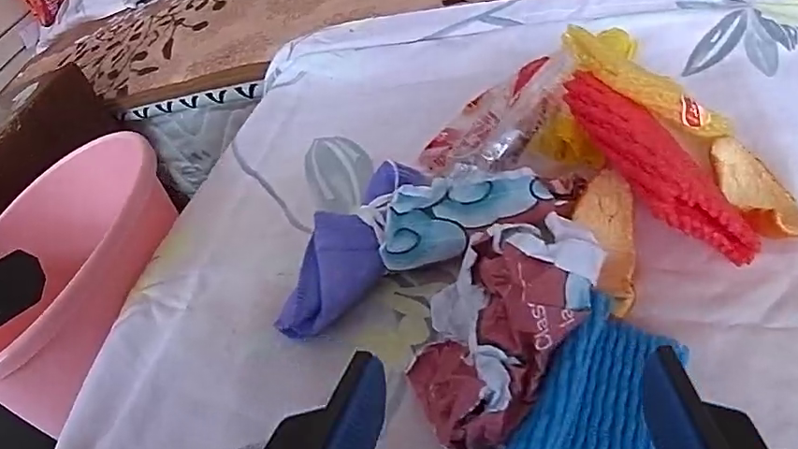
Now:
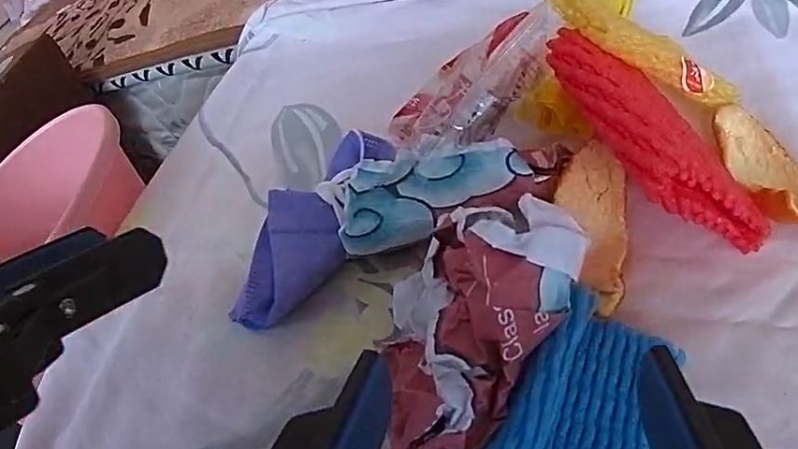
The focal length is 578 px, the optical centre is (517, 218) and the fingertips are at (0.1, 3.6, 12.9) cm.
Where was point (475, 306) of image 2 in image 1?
[512, 304]
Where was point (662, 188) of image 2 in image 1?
[667, 206]
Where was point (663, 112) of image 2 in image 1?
[667, 144]
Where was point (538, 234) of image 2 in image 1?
[563, 245]
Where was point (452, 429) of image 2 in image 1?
[492, 409]
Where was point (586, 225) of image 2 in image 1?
[601, 240]
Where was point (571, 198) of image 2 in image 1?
[586, 220]
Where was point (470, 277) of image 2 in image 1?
[506, 280]
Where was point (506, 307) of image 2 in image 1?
[539, 303]
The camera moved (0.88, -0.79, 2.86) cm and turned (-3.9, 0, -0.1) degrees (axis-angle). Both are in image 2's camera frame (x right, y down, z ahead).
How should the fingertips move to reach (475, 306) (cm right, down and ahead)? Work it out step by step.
Match in image 1: (512, 304)
Lens distortion: small
With the camera's turn undone = (512, 304) rotated by (3.9, 0, 0.1) degrees = (512, 264)
Parallax in y = 264 - 306 = -42 px
Pixels from centre = 264 - 218 = 46 px
Depth = (focal length · move down - pixels from centre · move ahead) / parallax = (578 · (-0.79) - 46 · 2.86) / (-42) = (-456.62 - 131.56) / (-42) = -588.18 / (-42) = 14.0 cm
Right of the camera = (x - centre x) · depth / focal length = (475 - 517) · 14.0 / 578 = -1.0 cm
Down from the camera = (y - centre y) · depth / focal length = (306 - 218) · 14.0 / 578 = 2.1 cm
From the fingertips = (right, down, depth) - fingertips = (-1.0, 2.1, 14.0) - (0.1, 3.6, 12.9) = (-1.1, -1.5, 1.1) cm
Is that point where the fingertips would close? maybe
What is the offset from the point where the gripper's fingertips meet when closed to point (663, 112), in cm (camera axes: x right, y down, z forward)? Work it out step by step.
Match in image 1: (667, 144)
Lens distortion: small
With the camera's turn undone = (667, 144) rotated by (3.9, 0, 0.1) degrees = (669, 104)
Parallax in y = 104 - 112 = -8 px, too small to triangulate
Depth by eye ≈ 17.8 cm
Right of the camera ≈ 4.7 cm
Down from the camera ≈ -3.4 cm
From the fingertips = (right, down, depth) - fingertips = (4.7, -3.4, 17.8) - (0.1, 3.6, 12.9) = (4.6, -7.0, 4.9) cm
Is that point where the fingertips would close? no
